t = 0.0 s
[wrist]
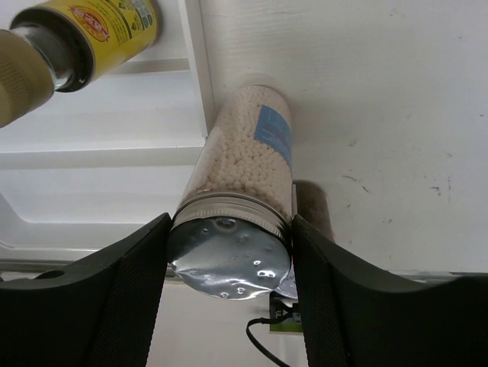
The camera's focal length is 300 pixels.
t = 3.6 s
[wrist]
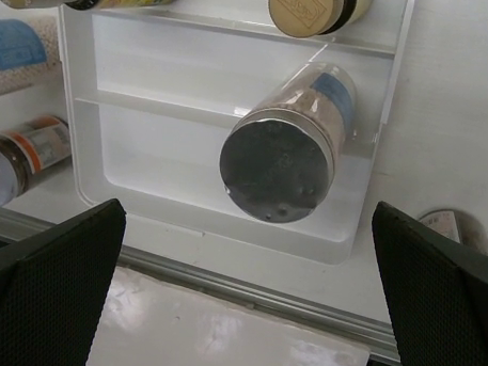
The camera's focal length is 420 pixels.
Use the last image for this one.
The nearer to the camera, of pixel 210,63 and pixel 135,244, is pixel 210,63.
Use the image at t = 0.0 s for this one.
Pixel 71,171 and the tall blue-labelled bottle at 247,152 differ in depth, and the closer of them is the tall blue-labelled bottle at 247,152.
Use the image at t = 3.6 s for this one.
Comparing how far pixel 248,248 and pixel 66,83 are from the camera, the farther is pixel 248,248.
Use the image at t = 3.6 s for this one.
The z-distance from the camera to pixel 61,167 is 43.2 centimetres.
